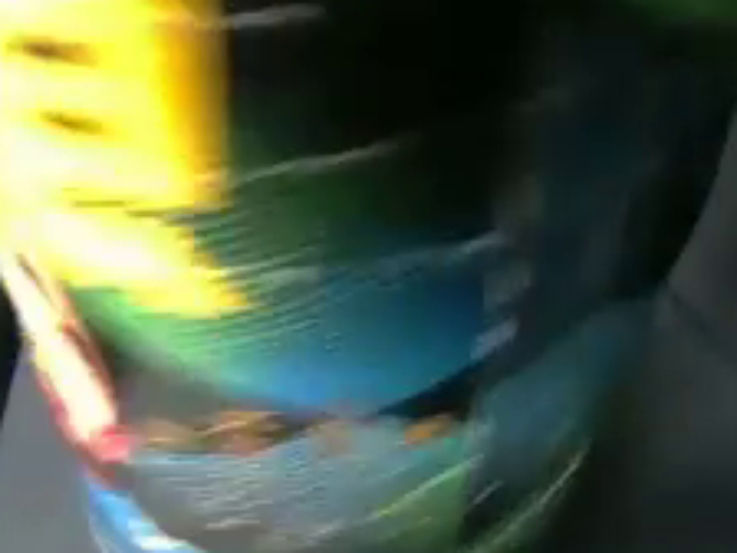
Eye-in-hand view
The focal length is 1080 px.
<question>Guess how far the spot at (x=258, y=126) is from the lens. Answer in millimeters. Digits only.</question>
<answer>68</answer>
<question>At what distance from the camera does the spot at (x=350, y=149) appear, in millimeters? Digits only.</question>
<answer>70</answer>
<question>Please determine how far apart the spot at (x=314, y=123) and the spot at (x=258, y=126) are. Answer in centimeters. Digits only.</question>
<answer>0.3</answer>
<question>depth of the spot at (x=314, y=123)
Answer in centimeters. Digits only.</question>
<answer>6.8</answer>
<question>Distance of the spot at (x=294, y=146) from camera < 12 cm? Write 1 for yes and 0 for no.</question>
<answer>1</answer>
